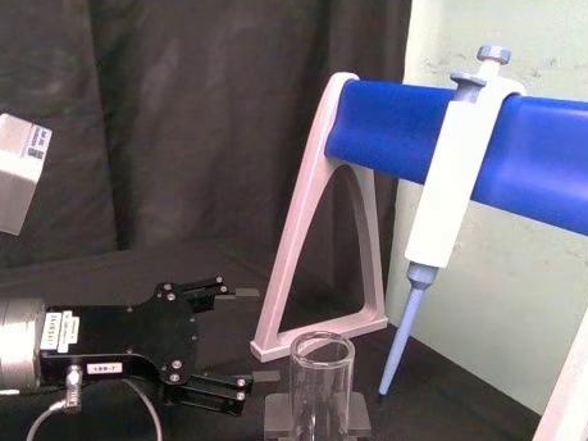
1. Which object has the greater depth, point (x=83, y=72) or point (x=546, y=336)?
Farther: point (x=546, y=336)
2. How far away does point (x=41, y=295) sit from the point where this was shot?
Approximately 60.3 centimeters.
3. Could you check if point (x=502, y=316) is closer to the camera than 110 centimeters?
yes
4. Tell me how far into the scene point (x=138, y=17) sits, measured from the camera.
Close to 66.6 centimeters.
